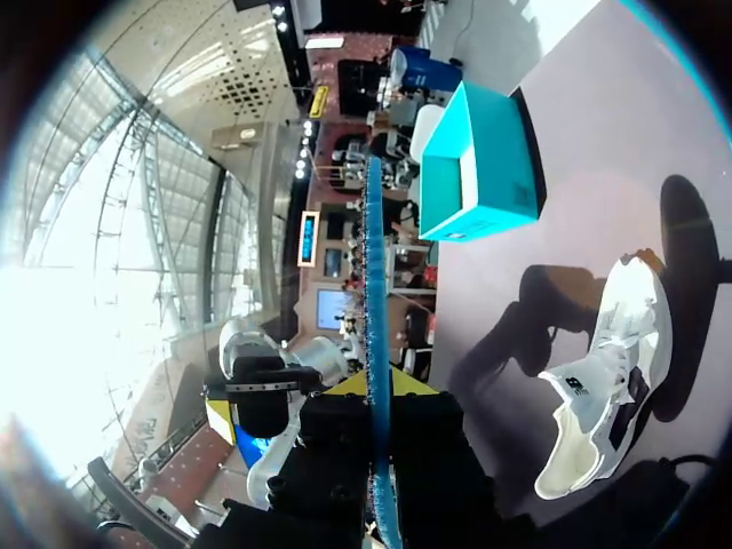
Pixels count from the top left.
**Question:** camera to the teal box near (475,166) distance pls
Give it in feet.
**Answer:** 1.2

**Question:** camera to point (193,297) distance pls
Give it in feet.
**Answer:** 14.1

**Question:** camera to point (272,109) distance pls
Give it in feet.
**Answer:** 15.3

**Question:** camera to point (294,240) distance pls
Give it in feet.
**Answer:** 22.2

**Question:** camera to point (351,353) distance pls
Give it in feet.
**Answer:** 9.6

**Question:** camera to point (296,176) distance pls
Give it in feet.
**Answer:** 20.4

